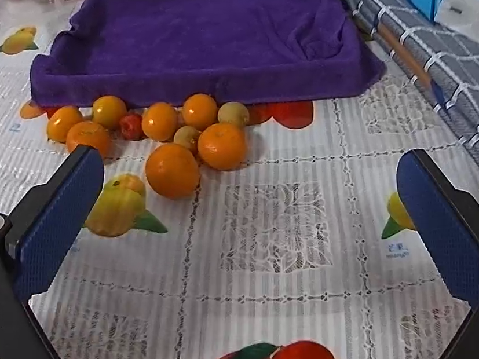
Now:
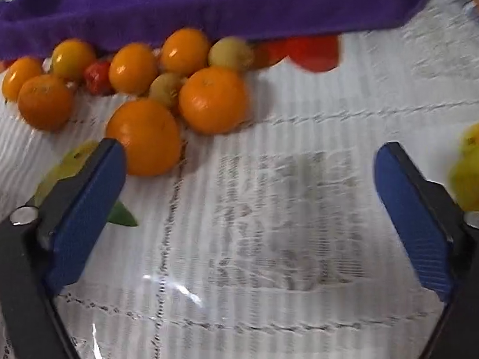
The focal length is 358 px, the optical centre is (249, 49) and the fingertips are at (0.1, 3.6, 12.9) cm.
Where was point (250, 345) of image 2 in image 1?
[249, 312]
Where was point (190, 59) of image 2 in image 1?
[204, 117]
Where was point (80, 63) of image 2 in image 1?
[116, 115]
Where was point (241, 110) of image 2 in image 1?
[241, 153]
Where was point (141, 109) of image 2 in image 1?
[172, 150]
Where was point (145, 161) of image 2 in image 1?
[172, 187]
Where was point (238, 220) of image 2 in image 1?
[240, 227]
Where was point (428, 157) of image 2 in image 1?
[373, 188]
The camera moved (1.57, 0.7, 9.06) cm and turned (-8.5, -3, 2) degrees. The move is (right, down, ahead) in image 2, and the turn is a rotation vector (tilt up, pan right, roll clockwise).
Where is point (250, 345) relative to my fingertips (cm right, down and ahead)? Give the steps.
In image 1: (249, 312)
Lens distortion: too large to triangulate
Depth by eye ~ 12.2 cm
Right of the camera ~ 0.1 cm
Down from the camera ~ 13.5 cm
Offset = (right, down, depth) - fingertips = (0.1, 13.5, 12.2) - (0.1, 3.6, 12.9) = (0.0, 9.9, -0.7) cm
Between the fingers? no
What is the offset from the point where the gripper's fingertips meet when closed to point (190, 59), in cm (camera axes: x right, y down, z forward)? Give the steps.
In image 1: (204, 117)
Lens distortion: small
Corrected for the turn = (204, 117) rotated by (8.5, 3, -2) degrees = (225, 64)
Parallax in x = 225 - 190 = 35 px
Pixels from centre = 225 - 249 = -24 px
Depth = (focal length * move right - pixels from centre * move ahead) / parallax = (358 * 1.57 - (-24) * 9.06) / 35 = (562.06 - (-217.44)) / 35 = 779.5 / 35 = 22.3 cm
Right of the camera = (x - centre x) * depth / focal length = (190 - 249) * 22.3 / 358 = -3.7 cm
Down from the camera = (y - centre y) * depth / focal length = (59 - 49) * 22.3 / 358 = 0.6 cm
Offset = (right, down, depth) - fingertips = (-3.7, 0.6, 22.3) - (0.1, 3.6, 12.9) = (-3.8, -3.0, 9.4) cm
Between the fingers? no
